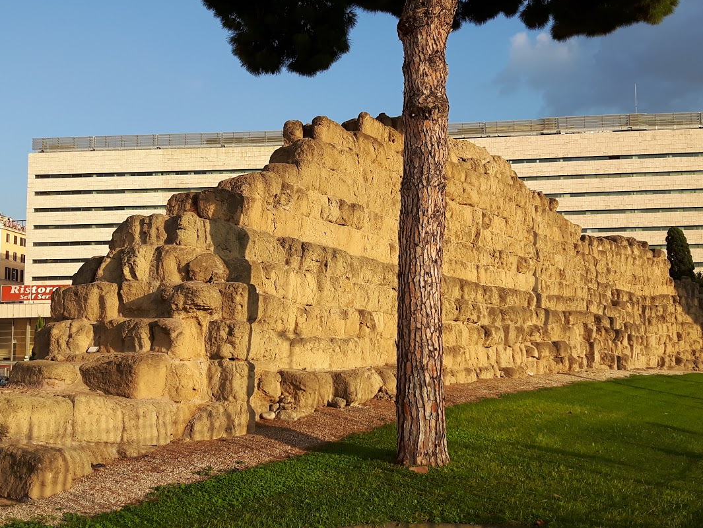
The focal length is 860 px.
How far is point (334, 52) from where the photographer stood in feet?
45.4

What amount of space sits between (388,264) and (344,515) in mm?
8774

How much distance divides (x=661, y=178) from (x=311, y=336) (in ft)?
185

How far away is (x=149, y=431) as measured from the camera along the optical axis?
30.1 feet

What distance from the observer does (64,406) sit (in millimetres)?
8373

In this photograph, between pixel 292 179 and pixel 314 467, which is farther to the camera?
pixel 292 179

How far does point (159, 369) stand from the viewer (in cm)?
967

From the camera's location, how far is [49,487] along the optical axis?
723 centimetres

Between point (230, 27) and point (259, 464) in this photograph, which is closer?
point (259, 464)

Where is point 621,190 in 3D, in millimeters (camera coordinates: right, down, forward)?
(19921, -5410, 63437)

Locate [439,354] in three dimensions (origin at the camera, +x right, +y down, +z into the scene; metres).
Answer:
(0.93, 0.95, 9.10)

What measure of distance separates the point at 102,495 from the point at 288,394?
4.15m

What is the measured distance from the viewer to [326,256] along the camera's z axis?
43.0 ft

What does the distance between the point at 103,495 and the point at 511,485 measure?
3570 millimetres

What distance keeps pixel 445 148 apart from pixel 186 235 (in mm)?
3918

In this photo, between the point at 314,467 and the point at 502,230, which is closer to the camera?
the point at 314,467

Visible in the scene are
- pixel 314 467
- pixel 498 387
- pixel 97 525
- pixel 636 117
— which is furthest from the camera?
pixel 636 117

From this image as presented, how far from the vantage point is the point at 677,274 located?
4358 centimetres

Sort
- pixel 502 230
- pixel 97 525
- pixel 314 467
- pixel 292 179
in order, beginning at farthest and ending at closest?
pixel 502 230 → pixel 292 179 → pixel 314 467 → pixel 97 525

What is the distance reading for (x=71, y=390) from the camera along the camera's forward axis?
31.0 ft

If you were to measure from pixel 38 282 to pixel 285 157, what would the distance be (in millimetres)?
61092

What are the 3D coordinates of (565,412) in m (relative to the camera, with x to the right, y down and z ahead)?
(3.21, 2.23, 12.93)

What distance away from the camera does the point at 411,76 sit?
9648mm
